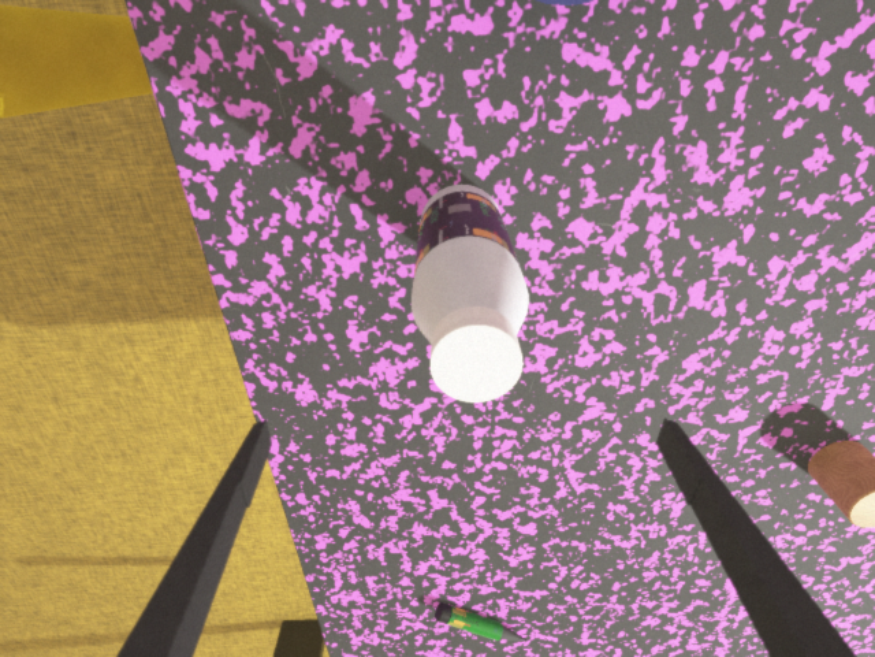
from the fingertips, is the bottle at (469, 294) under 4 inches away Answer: Yes.
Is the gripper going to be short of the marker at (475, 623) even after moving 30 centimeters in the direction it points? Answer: No.
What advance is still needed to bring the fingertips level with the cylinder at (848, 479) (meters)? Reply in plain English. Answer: The axial distance from the jaws to the cylinder at (848, 479) is 0.130 meters.
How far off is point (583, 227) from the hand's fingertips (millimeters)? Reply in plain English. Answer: From the fingertips, the distance to point (583, 227) comes to 192 millimeters.
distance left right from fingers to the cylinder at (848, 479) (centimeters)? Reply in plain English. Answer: Compared with the fingertips, the cylinder at (848, 479) sits off to the side by 28.0 centimeters to the right.
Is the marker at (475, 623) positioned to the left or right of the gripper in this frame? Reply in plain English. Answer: To center on the marker at (475, 623), the arm must translate right.
